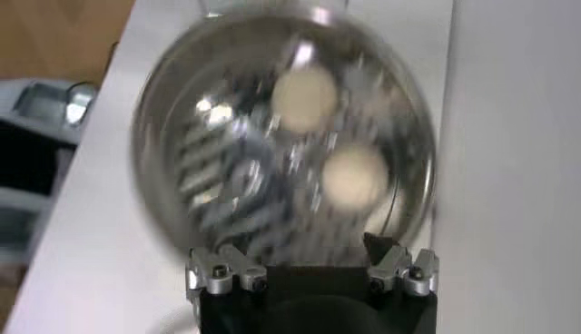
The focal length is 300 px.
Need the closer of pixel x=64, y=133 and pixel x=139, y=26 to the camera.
Pixel x=139, y=26

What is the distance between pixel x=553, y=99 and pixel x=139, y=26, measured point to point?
685 mm

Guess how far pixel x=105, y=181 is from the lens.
455 mm

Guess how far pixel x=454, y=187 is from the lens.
499 mm

